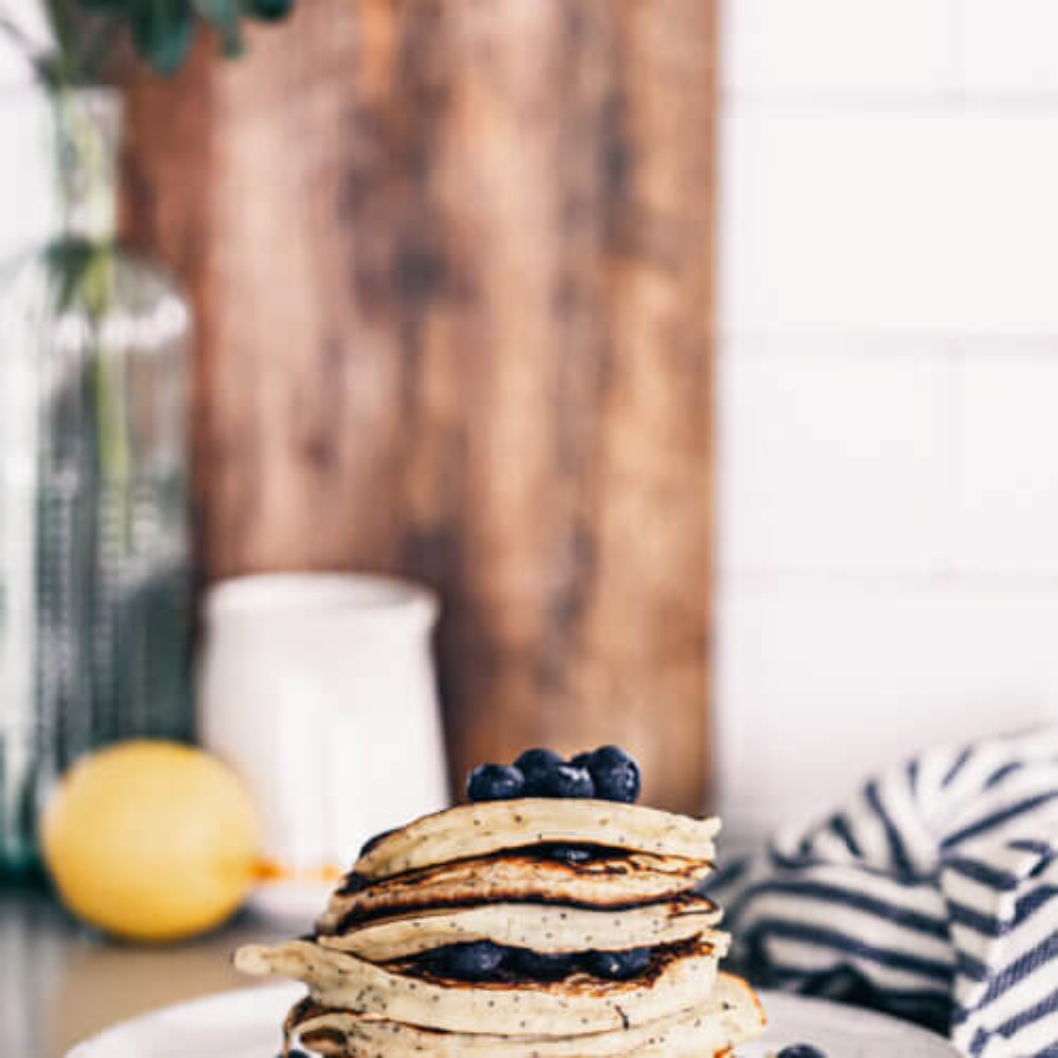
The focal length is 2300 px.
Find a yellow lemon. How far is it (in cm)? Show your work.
Pixel: (151, 841)
Edge pixels: (41, 822), (257, 860)
Size in the image = √((257 − 41)² + (860 − 822)²) = 219 px
Physical size ≈ 6.6 cm
Distance from the camera = focal length × physical size ÷ size in the image = 2300 × 6.6 ÷ 219 = 69.3 cm
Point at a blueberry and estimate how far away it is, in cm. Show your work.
Pixel: (470, 959)
Edge pixels: (439, 961), (504, 957)
Size in the image = √((504 − 439)² + (961 − 957)²) = 65 px
Physical size ≈ 1.5 cm
Distance from the camera = focal length × physical size ÷ size in the image = 2300 × 1.5 ÷ 65 = 53.1 cm
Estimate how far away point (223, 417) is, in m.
0.770
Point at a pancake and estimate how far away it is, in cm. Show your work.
Pixel: (494, 999)
Edge pixels: (235, 961), (705, 995)
Size in the image = √((705 − 235)² + (995 − 961)²) = 471 px
Physical size ≈ 10.8 cm
Distance from the camera = focal length × physical size ÷ size in the image = 2300 × 10.8 ÷ 471 = 52.7 cm
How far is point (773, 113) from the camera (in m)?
0.762
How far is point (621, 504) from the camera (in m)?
0.768
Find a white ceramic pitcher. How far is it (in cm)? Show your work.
Pixel: (322, 718)
Edge pixels: (318, 574), (318, 913)
Size in the image = 913 − 574 = 339 px
Physical size ≈ 10.5 cm
Distance from the camera = focal length × physical size ÷ size in the image = 2300 × 10.5 ÷ 339 = 71.2 cm
